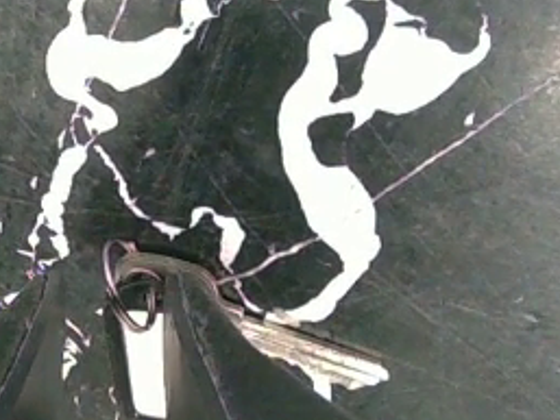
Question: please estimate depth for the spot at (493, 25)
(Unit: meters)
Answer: about 0.127 m

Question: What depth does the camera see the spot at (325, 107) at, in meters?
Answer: about 0.138 m

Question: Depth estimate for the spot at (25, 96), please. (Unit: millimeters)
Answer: about 146 mm

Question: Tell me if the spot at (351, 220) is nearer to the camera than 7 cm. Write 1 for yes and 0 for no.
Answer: 0

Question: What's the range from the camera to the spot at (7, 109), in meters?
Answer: about 0.148 m

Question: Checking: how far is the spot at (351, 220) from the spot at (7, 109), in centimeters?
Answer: about 6.4 cm

